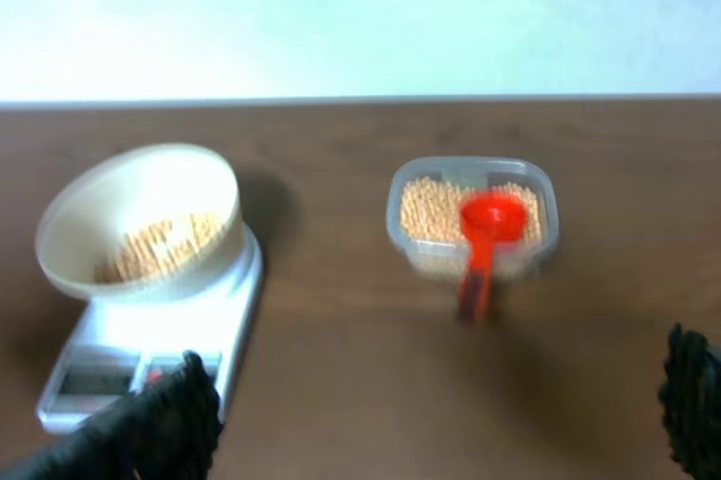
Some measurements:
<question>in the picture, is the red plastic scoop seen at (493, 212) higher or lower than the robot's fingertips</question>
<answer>higher</answer>
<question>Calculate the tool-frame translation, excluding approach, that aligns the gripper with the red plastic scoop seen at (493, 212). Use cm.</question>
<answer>6.4 cm right, 10.2 cm down</answer>
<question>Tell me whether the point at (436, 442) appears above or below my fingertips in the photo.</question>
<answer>below</answer>
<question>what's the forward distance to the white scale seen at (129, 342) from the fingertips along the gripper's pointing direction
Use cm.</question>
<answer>about 25.2 cm</answer>
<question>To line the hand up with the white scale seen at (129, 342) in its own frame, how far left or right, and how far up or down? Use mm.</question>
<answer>269 mm left, 193 mm down</answer>
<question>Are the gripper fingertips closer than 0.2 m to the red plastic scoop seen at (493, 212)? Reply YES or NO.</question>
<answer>NO</answer>
